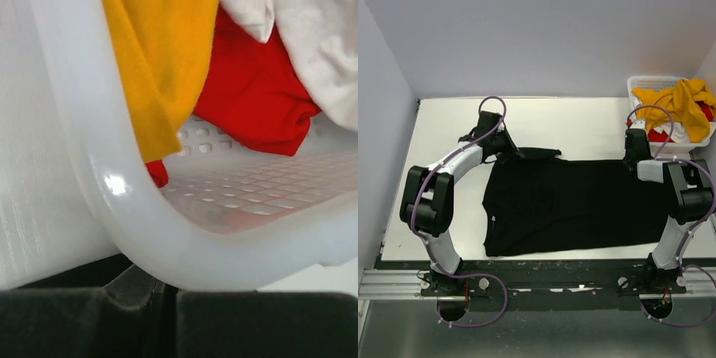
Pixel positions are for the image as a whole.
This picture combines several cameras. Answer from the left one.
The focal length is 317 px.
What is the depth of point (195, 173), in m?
0.185
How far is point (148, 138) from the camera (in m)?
0.087
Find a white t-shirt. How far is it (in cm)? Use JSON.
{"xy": [351, 72], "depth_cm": 20.0}
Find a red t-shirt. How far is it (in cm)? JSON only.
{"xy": [253, 97], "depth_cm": 18.9}
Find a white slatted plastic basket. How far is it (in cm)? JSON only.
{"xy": [198, 241], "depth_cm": 7.2}
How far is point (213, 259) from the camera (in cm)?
7.3
